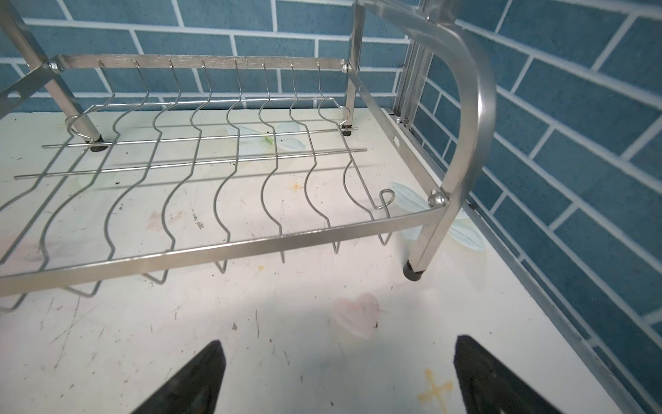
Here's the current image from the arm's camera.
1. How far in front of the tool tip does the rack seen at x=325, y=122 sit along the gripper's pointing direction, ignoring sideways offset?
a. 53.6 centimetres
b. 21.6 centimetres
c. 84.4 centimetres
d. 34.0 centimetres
d
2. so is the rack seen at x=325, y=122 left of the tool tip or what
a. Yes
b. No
a
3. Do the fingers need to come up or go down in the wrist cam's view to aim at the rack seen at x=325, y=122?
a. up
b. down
a
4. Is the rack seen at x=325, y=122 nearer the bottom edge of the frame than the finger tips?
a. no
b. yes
a
